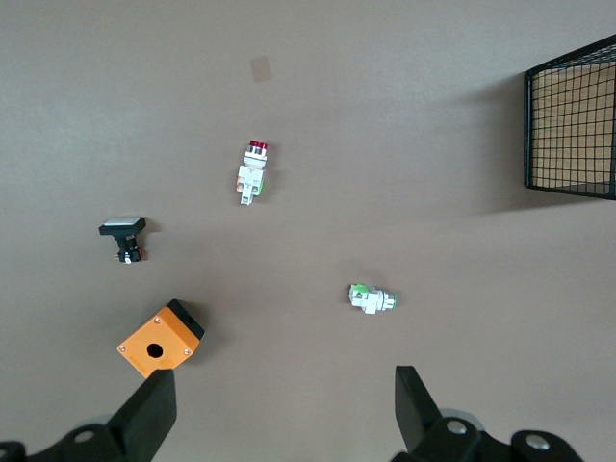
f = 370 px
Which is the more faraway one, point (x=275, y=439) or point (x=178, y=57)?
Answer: Given point (x=275, y=439) and point (x=178, y=57), the farther one from the lens is point (x=275, y=439).
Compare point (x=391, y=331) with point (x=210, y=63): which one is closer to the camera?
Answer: Of point (x=391, y=331) and point (x=210, y=63), the one in front from the camera's view is point (x=210, y=63).
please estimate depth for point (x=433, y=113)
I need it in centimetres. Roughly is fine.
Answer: The camera is separated from point (x=433, y=113) by 50 centimeters.
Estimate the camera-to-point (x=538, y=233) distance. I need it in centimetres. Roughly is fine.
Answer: Point (x=538, y=233) appears at a camera distance of 53 centimeters.
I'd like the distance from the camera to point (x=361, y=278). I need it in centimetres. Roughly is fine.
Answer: The z-distance from the camera to point (x=361, y=278) is 54 centimeters.
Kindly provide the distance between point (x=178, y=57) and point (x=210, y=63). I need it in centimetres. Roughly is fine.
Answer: In the real scene, point (x=178, y=57) and point (x=210, y=63) are separated by 4 centimeters, point to point.
